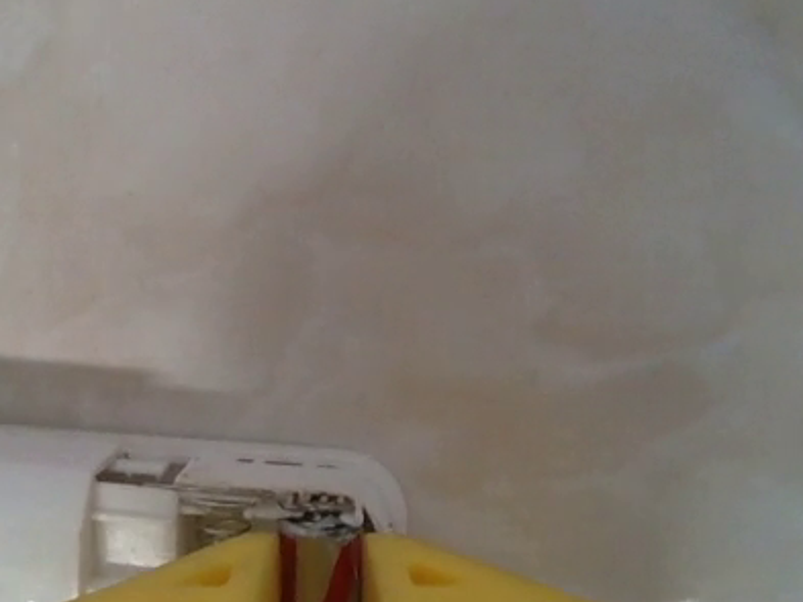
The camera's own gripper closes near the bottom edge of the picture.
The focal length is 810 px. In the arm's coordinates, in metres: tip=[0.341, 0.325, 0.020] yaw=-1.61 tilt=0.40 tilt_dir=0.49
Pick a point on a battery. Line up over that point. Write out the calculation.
Battery: at (321, 588)
Going straight down, the gripper lands at: (324, 573)
Error right in the picture ≈ 0.001 m
Error up in the picture ≈ 0.000 m
Picture right, in the arm's axes = (cos(yaw), sin(yaw)) = (cos(-1.61), sin(-1.61)) = (-0.039, -0.999)
Picture up, in the arm's axes = (-sin(yaw), cos(yaw)) = (0.999, -0.039)
Move = error right * picture right + error up * picture up = 0.001 * (-0.039, -0.999) + 0.000 * (0.999, -0.039) = (0.000, -0.001) m
Goal = tip + move = (0.341, 0.325) + (0.000, -0.001) = (0.341, 0.324) m
Distance to move = sqrt(0.000^2 + (-0.001)^2) = 0.001 m
Lined up to begin with (within 0.02 m)? 0.001 < 0.02, so yes
